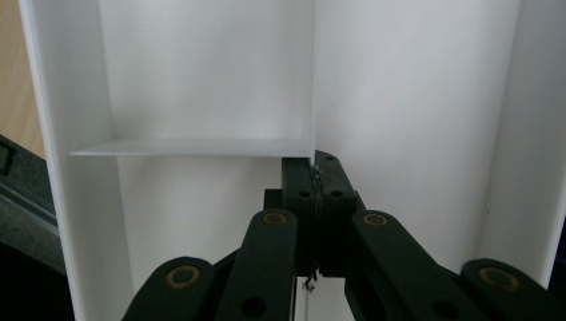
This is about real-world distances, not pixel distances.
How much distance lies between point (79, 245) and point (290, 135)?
0.125 meters

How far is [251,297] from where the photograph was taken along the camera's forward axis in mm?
52

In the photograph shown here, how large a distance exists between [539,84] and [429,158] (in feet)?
0.204

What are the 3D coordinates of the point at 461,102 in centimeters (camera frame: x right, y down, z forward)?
(10.5, -3.4, 16.9)

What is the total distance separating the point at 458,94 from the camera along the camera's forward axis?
6.62 inches

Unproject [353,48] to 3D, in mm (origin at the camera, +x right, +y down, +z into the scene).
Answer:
(40, -63, 164)

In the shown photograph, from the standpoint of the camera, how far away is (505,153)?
168 mm

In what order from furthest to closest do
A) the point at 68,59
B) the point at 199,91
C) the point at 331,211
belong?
the point at 199,91, the point at 68,59, the point at 331,211

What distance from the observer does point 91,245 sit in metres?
0.159

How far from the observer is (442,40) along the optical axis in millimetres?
163

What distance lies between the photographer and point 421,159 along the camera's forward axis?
17.6 centimetres

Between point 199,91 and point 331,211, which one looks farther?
point 199,91

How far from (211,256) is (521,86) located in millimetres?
207

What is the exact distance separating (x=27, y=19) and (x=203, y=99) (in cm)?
8.3

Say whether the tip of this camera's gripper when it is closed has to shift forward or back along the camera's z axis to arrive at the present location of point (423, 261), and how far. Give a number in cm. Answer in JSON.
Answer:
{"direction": "back", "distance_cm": 5.1}

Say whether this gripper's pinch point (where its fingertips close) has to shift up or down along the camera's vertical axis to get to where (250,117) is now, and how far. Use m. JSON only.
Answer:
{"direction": "up", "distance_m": 0.033}

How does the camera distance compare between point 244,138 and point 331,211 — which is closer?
point 331,211

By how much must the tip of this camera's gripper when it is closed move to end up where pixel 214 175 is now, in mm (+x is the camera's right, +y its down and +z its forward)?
(-52, 2, 65)

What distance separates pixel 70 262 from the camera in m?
0.139

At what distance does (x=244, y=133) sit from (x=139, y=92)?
0.067 meters

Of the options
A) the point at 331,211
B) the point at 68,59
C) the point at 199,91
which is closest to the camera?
the point at 331,211

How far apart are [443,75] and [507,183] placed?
73 millimetres

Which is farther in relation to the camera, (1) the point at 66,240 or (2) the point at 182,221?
(2) the point at 182,221

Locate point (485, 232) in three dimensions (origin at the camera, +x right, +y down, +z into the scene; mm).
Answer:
(128, 45, 181)

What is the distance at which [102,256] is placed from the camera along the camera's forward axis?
16.8cm

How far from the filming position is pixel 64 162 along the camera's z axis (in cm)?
13.0

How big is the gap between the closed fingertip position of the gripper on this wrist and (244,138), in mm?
73
